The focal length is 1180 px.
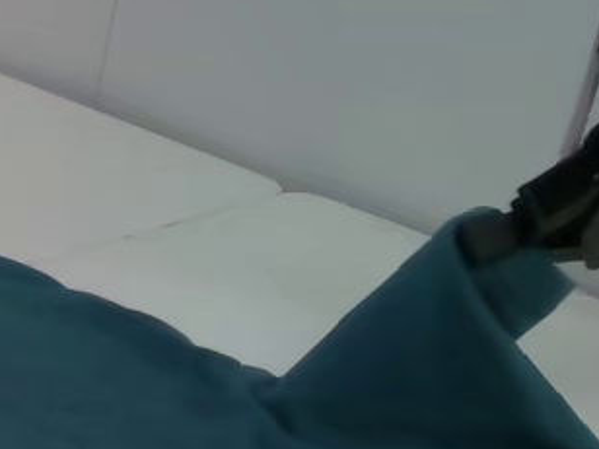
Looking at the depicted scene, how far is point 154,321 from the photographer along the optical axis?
55.3 cm

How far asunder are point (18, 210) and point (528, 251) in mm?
333

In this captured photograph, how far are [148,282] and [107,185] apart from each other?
163 mm

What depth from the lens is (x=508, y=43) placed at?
823mm

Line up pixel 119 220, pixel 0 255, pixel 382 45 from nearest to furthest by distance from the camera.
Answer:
pixel 0 255
pixel 119 220
pixel 382 45

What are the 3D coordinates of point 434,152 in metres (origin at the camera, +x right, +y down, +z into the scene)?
(0.099, -0.053, 0.860)

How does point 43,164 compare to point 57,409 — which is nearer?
point 57,409

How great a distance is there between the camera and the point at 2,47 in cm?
101.3

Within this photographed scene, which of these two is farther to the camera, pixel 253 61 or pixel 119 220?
pixel 253 61

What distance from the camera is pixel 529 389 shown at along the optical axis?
0.474m

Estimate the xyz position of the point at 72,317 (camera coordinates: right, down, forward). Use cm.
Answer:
(-10.4, 4.3, 55.1)

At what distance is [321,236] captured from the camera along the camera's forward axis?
2.601ft

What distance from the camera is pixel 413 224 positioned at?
2.872ft

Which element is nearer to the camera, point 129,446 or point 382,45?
point 129,446

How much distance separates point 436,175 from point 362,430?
0.399 metres

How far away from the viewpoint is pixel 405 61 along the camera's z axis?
85.8cm

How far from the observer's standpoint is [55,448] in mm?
446

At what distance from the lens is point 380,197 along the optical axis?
2.901 feet

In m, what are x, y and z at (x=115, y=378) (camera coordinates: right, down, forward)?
(-0.078, 0.065, 0.510)

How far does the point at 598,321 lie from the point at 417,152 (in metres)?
0.189

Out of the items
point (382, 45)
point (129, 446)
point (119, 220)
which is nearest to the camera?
point (129, 446)

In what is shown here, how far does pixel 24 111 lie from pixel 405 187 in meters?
0.296

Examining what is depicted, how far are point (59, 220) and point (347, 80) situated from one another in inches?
10.81
